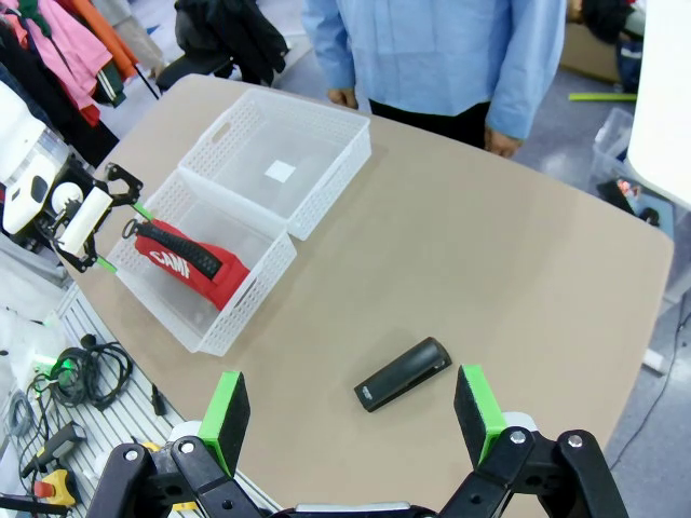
Prompt: how much further back is the spot at pixel (613, 452) compared to the spot at pixel (403, 383)
In meters, please. Format: JSON
Response: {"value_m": 0.61}

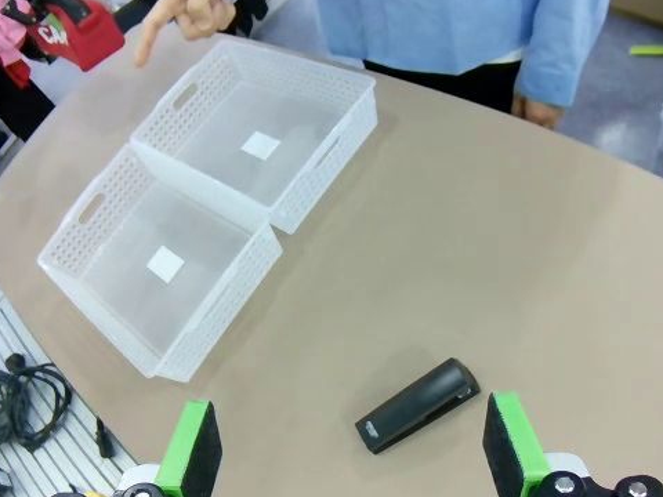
Prompt: how much further back is the spot at pixel (310, 17) compared to the spot at pixel (439, 338)
In meters, please. Format: JSON
Response: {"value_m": 1.87}

